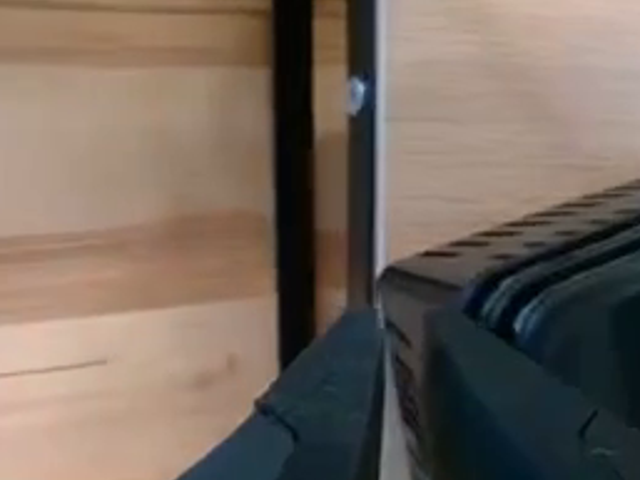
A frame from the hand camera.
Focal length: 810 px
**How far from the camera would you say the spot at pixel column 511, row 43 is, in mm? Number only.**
171

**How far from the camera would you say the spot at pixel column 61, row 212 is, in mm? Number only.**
185

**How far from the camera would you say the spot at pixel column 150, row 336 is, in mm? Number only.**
198

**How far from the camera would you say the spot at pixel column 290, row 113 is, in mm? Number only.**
202

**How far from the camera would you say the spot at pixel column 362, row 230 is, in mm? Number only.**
168

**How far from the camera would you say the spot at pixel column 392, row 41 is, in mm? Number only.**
160

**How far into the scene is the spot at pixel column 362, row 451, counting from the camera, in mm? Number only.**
67

